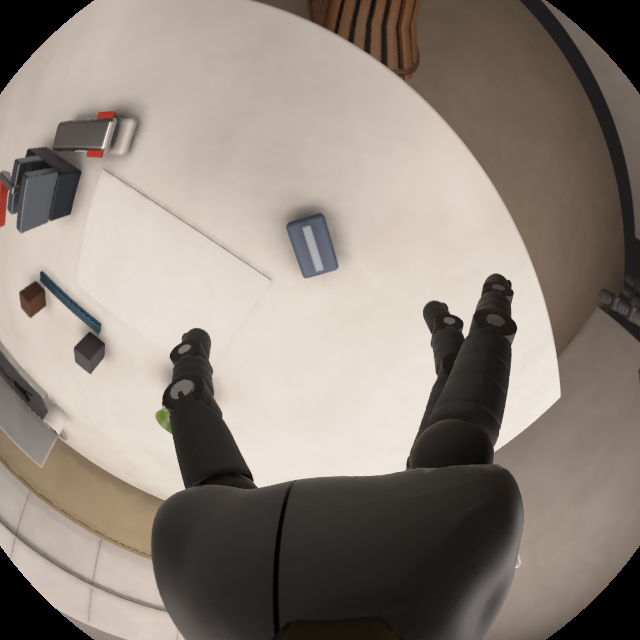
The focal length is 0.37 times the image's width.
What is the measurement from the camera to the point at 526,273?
305 mm

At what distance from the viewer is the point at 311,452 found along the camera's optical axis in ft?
1.77

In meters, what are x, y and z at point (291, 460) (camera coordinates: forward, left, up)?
(0.565, 0.078, -0.384)

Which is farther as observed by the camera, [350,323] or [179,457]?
[350,323]

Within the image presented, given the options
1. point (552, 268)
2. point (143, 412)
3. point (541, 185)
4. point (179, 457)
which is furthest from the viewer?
point (552, 268)

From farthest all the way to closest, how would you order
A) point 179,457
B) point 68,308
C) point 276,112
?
1. point 68,308
2. point 276,112
3. point 179,457

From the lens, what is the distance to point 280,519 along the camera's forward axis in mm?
25

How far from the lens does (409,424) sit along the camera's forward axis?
0.50 meters

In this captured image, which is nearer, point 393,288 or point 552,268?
point 393,288

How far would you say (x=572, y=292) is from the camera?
1159mm

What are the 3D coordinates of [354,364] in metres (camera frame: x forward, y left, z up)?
(0.383, -0.057, -0.074)

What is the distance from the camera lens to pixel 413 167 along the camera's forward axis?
22.9 centimetres

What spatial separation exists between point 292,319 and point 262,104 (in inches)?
11.30

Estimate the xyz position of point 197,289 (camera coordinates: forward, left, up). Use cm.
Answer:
(29.6, 17.0, 4.2)

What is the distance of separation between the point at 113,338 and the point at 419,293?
550 millimetres

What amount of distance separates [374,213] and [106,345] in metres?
0.54

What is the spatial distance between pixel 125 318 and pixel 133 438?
53.5 cm

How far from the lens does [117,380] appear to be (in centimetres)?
39.4

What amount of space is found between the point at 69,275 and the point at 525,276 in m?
0.84

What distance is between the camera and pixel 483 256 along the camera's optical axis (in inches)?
11.44

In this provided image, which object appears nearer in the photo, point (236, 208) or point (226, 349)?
point (236, 208)

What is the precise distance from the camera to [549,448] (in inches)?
47.54

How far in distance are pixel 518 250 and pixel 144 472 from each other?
1487mm
